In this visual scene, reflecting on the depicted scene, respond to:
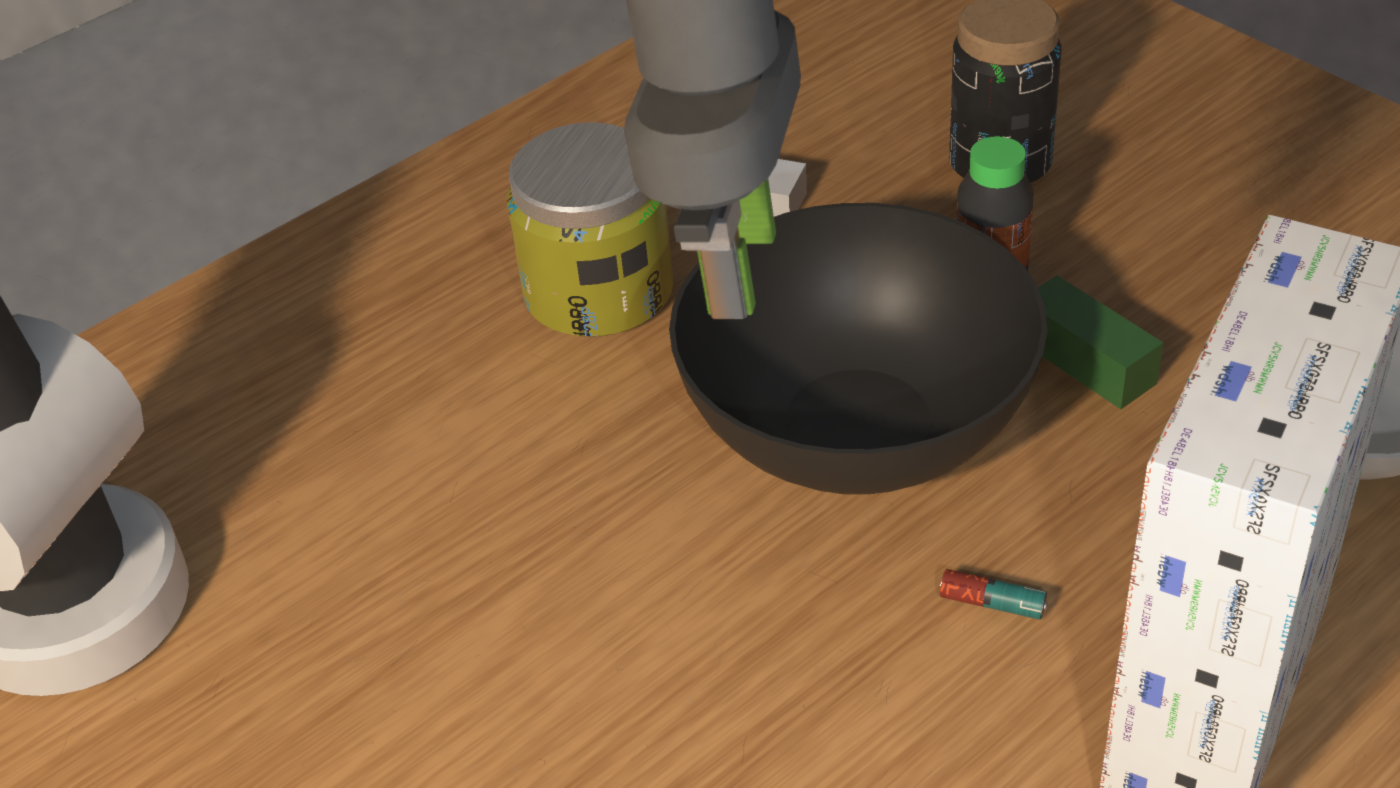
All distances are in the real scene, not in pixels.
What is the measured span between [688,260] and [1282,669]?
0.49 m

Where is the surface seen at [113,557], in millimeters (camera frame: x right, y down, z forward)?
(-288, 80, 906)

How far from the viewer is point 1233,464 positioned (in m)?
0.66

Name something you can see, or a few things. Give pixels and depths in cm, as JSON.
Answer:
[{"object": "jar", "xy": [1005, 80], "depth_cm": 107.4}, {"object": "bowl", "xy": [864, 348], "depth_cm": 103.0}]

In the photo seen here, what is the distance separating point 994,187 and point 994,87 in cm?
9.1

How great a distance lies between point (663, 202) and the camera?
53.9 cm

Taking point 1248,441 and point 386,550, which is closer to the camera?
point 1248,441

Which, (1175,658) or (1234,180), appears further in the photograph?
(1234,180)

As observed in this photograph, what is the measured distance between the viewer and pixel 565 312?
104.6cm

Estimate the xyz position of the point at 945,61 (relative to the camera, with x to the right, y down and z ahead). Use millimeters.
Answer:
(165, -223, 1240)

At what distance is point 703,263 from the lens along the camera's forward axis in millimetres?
573

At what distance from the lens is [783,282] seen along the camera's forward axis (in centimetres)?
102.5

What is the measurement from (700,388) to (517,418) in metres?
0.12

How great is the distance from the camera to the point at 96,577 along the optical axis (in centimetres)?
89.6

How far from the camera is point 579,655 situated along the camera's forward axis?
0.90 m

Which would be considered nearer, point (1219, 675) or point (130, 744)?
point (1219, 675)

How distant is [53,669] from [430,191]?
0.41 m

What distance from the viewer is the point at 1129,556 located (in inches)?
36.20
